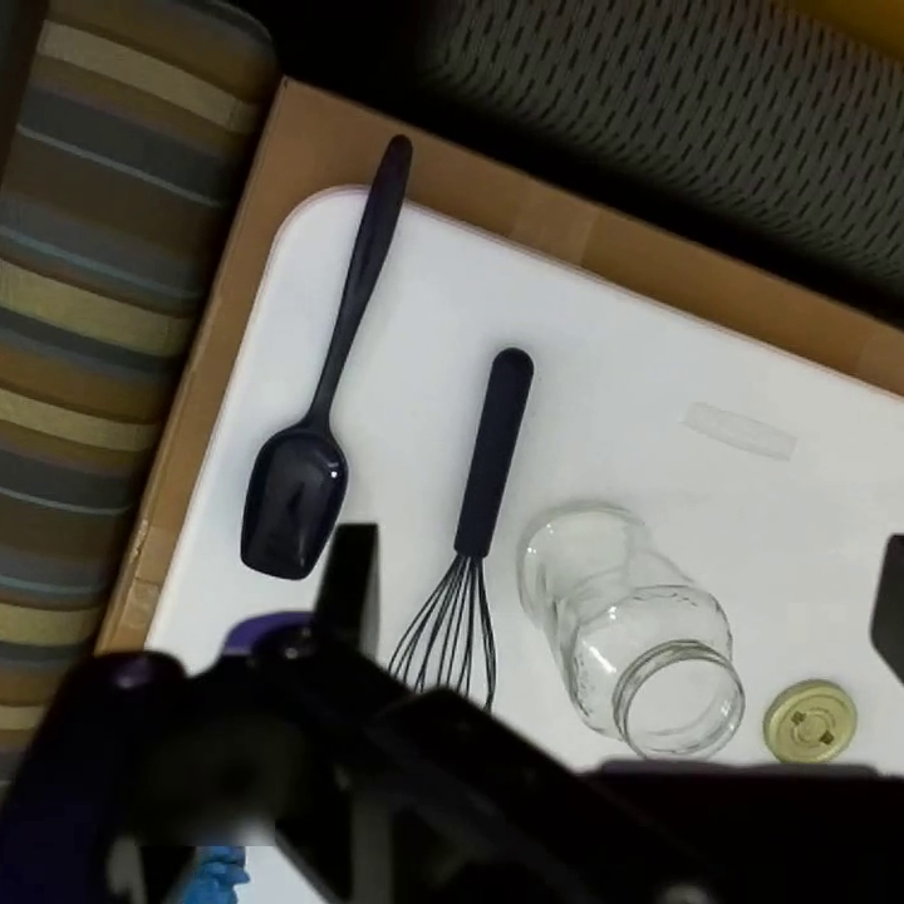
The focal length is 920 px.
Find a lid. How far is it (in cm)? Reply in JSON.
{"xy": [811, 721], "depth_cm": 64.8}
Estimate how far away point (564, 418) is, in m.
0.556
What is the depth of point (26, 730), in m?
0.630
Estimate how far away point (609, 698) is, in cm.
43.9
